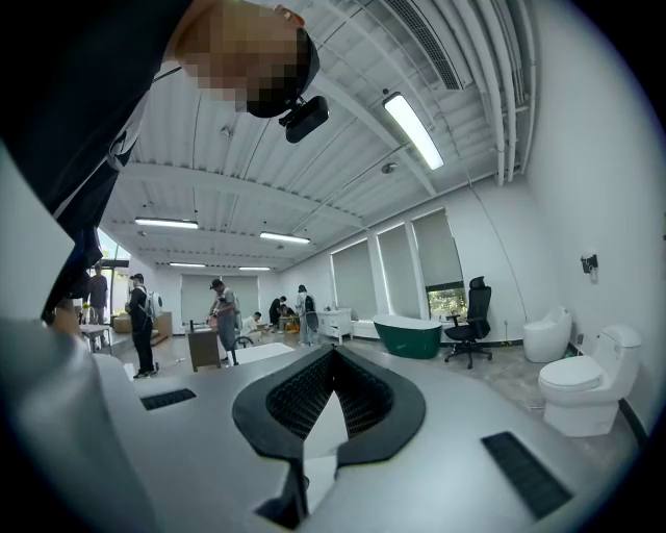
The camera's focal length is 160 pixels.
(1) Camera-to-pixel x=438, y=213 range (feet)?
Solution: roughly 8.4 ft
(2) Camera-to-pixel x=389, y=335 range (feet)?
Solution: roughly 8.0 ft
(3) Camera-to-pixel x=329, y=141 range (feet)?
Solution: roughly 5.0 ft
